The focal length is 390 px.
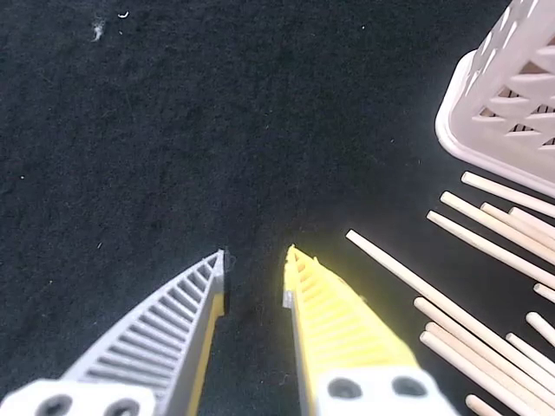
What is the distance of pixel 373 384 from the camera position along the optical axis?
7.7 centimetres

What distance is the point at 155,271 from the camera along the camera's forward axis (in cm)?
18.8

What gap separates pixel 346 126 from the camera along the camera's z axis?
21.2 centimetres

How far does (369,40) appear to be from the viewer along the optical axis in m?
0.23

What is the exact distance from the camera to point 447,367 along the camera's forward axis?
0.571ft

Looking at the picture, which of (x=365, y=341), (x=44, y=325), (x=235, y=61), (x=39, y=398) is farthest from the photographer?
(x=235, y=61)

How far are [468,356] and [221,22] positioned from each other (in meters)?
0.22

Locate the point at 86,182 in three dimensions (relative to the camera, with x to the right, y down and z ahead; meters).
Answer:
(-0.093, -0.010, 0.202)

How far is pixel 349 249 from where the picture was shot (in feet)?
0.63

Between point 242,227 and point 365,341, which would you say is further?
point 242,227

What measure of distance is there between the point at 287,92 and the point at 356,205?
0.243 ft

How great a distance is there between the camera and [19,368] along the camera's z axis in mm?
175

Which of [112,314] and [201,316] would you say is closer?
[201,316]

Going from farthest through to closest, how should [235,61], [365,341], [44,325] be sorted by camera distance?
1. [235,61]
2. [44,325]
3. [365,341]

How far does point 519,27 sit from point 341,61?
0.10 m

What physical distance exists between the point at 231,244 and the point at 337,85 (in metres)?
0.11

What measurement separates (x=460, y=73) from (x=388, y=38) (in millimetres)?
46

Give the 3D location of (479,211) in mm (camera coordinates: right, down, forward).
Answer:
(104, 4, 194)

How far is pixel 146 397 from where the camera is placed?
0.222ft

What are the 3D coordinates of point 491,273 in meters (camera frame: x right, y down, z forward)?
(0.106, 0.033, 0.187)

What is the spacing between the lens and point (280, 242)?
0.633 ft

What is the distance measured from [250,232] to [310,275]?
0.07m
